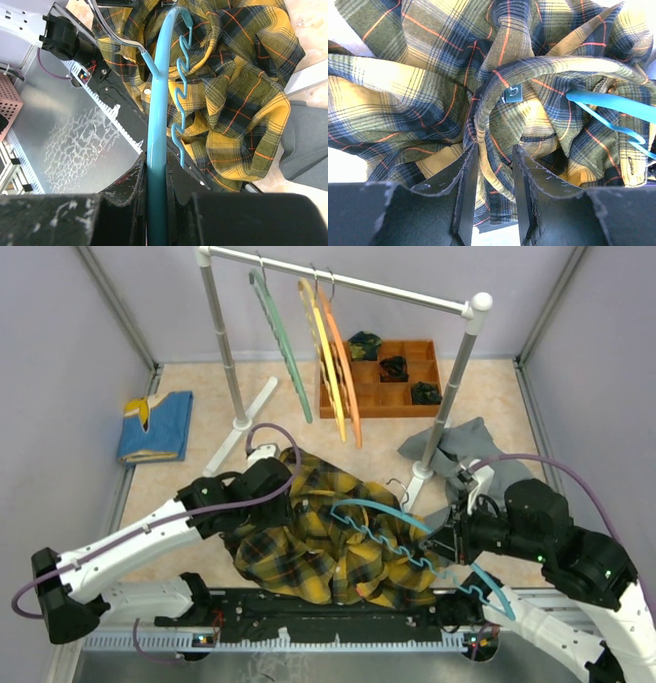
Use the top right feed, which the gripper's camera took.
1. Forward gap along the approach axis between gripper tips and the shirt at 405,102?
Around 0.055 m to go.
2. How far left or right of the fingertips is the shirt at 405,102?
Roughly 0.087 m to the left for the shirt at 405,102.
